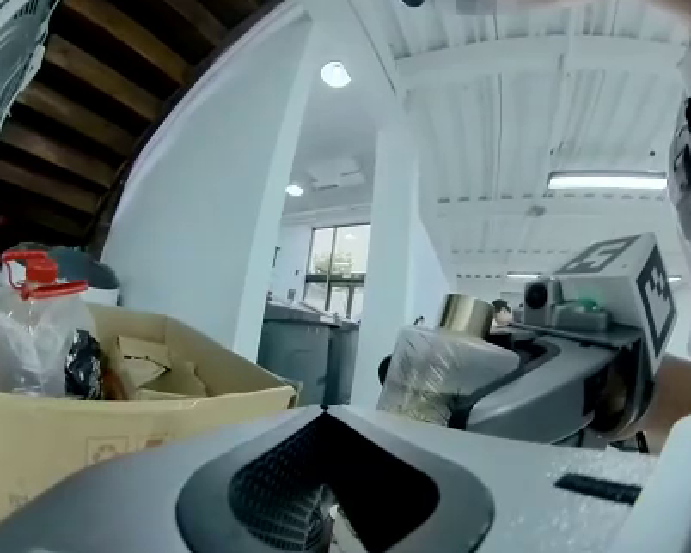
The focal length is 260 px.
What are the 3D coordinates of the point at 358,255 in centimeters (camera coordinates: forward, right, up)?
(430.3, 21.6, 36.0)

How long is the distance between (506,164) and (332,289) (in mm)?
3086

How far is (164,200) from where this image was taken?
1127 millimetres

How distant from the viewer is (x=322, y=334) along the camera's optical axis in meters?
1.21

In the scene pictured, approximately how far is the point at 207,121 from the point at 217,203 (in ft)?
2.25

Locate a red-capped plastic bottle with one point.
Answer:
(30, 322)

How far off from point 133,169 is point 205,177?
152.1cm

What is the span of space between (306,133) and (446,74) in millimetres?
1591

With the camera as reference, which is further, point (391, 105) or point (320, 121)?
point (320, 121)

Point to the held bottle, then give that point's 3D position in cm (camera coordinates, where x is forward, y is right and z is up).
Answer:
[442,363], at (11.2, 4.5, -4.0)

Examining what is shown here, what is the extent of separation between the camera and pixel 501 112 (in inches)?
63.92

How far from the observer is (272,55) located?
1.02 m

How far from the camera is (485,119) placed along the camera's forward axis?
1725 mm

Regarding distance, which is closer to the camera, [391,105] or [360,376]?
[360,376]

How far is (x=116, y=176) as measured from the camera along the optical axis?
1268 mm

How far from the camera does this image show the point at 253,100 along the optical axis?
3.117 feet

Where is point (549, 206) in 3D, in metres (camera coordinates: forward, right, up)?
(2.473, 2.284, 0.784)

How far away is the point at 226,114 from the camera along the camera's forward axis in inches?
41.12
